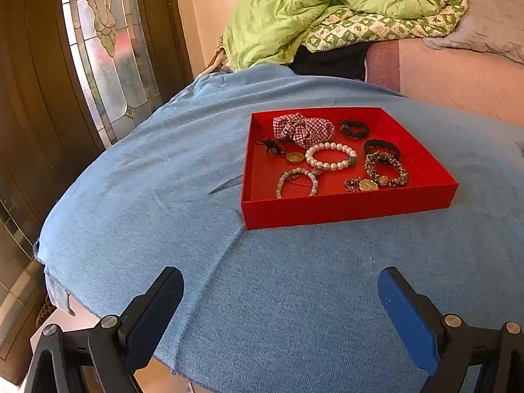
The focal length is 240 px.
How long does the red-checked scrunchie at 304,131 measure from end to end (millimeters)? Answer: Around 91 millimeters.
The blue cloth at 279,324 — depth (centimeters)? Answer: Around 16.7 centimeters.
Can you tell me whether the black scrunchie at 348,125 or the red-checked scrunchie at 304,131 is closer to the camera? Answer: The red-checked scrunchie.
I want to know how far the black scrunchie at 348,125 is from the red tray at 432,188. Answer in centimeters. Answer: Around 22.1 centimeters.
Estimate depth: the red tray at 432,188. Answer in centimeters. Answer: Around 21.9 centimeters.
